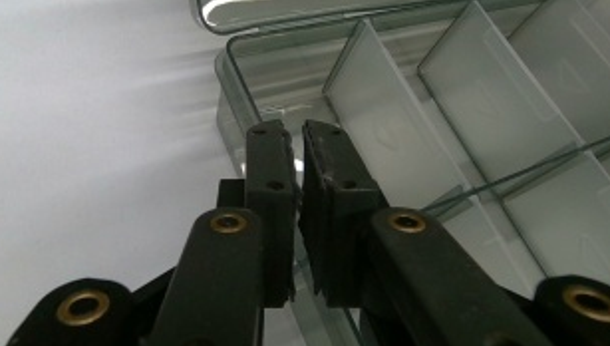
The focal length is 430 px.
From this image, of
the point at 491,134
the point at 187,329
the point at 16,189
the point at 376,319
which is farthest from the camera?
the point at 491,134

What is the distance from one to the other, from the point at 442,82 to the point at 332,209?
12.4cm

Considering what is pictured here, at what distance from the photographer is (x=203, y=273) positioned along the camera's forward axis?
6.1 centimetres

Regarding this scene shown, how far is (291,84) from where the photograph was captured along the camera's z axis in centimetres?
16.1

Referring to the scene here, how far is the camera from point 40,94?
0.464 ft

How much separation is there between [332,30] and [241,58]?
1.27 inches

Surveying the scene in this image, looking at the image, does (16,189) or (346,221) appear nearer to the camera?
(346,221)

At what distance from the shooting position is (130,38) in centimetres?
16.1

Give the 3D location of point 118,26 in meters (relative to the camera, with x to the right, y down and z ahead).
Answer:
(-0.074, -0.058, 0.162)

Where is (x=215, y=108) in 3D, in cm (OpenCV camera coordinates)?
(-3.4, -2.4, 15.9)

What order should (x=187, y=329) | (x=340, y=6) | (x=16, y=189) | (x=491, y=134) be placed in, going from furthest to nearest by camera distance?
1. (x=491, y=134)
2. (x=340, y=6)
3. (x=16, y=189)
4. (x=187, y=329)

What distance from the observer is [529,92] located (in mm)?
151

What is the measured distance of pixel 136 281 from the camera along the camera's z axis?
4.94 inches

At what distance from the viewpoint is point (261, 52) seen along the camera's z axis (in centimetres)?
13.2

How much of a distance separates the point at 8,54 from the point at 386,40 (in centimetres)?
13.8

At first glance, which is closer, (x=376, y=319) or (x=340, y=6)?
(x=376, y=319)

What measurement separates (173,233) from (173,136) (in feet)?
0.117

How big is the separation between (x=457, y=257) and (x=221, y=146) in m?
0.104

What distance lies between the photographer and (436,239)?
0.231ft

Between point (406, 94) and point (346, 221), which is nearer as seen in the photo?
point (346, 221)

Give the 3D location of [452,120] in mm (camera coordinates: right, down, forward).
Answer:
(61, -22, 185)

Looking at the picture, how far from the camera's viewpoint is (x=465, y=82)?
0.172 meters

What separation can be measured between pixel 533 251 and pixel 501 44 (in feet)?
0.249
